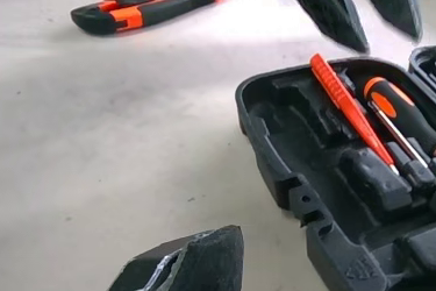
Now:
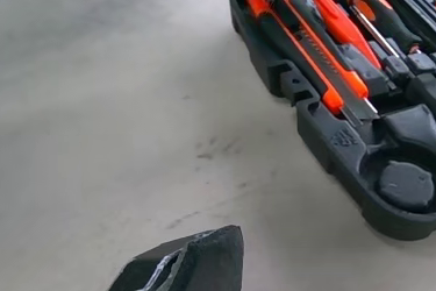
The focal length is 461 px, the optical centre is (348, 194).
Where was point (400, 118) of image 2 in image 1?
[426, 239]
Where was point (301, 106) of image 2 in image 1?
[312, 229]
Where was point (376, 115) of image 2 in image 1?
[397, 235]
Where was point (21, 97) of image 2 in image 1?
[1, 219]
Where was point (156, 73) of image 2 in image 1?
[153, 186]
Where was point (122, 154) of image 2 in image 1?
[106, 289]
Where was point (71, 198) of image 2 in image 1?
out of view
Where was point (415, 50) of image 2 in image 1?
out of view
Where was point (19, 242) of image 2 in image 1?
out of view
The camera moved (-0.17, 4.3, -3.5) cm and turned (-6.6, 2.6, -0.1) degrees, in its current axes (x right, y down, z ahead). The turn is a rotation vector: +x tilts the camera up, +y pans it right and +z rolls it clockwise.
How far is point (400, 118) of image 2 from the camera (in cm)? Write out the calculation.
In image 1: (426, 239)
Lens distortion: small
With the camera's turn undone = (426, 239) rotated by (6.6, -2.6, 0.1) degrees = (404, 186)
Shift in y = 186 - 118 = 68 px
Pixels from centre = 186 - 194 = -8 px
Depth = (focal length × move down - pixels from centre × move ahead) / shift = (461 × 4.3 - (-8) × (-3.5)) / 68 = (1982.3 - 28) / 68 = 1954.3 / 68 = 28.7 cm
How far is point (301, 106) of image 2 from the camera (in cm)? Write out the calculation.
In image 1: (312, 229)
Lens distortion: small
With the camera's turn undone = (312, 229) rotated by (6.6, -2.6, 0.1) degrees = (291, 176)
Shift in y = 176 - 106 = 70 px
Pixels from centre = 176 - 194 = -18 px
Depth = (focal length × move down - pixels from centre × move ahead) / shift = (461 × 4.3 - (-18) × (-3.5)) / 70 = (1982.3 - 63) / 70 = 1919.3 / 70 = 27.4 cm
